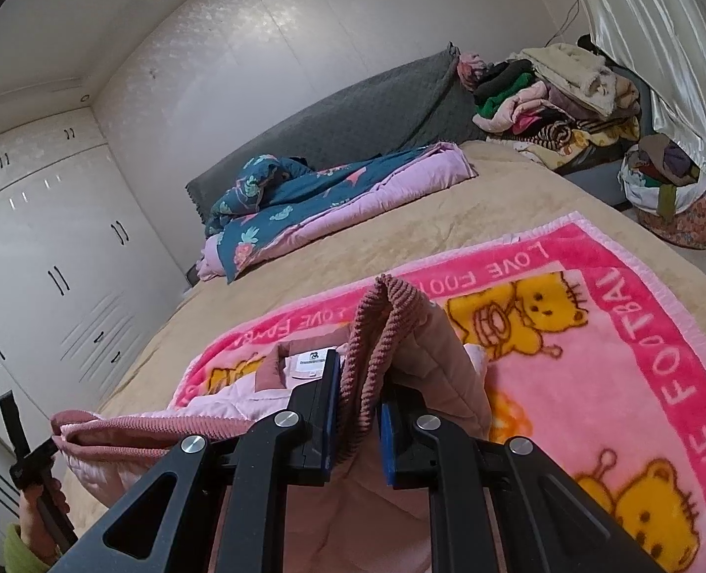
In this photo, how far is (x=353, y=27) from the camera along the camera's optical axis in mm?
1467

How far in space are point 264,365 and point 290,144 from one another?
65.38 inches

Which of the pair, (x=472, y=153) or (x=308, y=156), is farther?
(x=308, y=156)

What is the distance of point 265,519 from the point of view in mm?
44

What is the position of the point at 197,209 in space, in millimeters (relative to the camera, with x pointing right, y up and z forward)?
(-1195, 591, 2067)

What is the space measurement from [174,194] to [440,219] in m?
2.343

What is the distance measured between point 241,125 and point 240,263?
1.255m

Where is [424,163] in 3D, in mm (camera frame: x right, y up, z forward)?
(279, 482, 1097)

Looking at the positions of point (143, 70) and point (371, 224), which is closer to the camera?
point (371, 224)

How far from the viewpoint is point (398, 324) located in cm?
9.5

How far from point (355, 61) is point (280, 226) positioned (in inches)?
51.92

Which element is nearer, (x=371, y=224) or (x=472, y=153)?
(x=371, y=224)

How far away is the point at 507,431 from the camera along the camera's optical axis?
27.9 centimetres

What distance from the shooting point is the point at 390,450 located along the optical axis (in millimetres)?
71

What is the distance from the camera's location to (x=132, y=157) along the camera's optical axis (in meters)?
2.051

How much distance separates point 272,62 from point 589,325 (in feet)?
7.435

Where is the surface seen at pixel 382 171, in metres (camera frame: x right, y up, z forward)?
(0.120, 0.477, 1.192)

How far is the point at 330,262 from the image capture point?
987 millimetres

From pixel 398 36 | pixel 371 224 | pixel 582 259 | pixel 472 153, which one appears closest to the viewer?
pixel 582 259

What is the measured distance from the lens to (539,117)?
3.401 ft

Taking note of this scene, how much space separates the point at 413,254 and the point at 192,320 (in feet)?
3.269

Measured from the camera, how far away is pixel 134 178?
85.08 inches

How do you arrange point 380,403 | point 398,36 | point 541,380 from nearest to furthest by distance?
point 380,403, point 541,380, point 398,36
